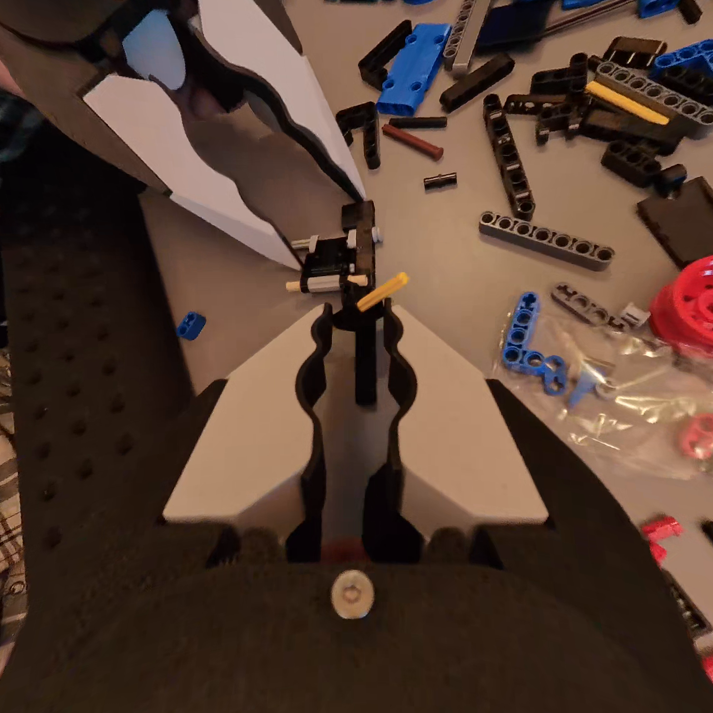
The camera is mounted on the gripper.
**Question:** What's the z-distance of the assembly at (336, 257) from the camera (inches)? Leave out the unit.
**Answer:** 7.0

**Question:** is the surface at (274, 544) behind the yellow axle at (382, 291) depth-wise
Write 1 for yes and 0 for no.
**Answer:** 0

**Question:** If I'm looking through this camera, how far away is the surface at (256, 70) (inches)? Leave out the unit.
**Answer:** 5.7

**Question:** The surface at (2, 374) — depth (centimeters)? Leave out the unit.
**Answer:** 34.3

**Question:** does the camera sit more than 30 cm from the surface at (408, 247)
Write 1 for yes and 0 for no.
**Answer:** 0

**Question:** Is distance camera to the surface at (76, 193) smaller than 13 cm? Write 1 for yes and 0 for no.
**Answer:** 0

